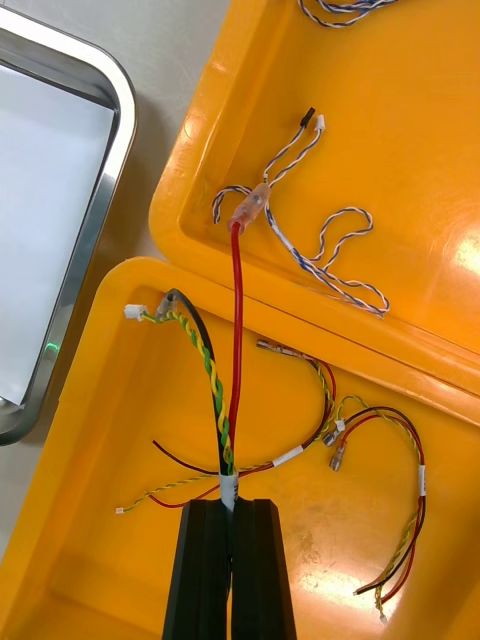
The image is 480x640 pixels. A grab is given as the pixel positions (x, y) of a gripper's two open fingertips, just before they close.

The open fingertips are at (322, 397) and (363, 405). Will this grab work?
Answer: No

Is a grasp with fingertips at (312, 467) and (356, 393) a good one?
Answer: Yes

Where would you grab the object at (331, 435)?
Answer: [[313, 466], [353, 393]]

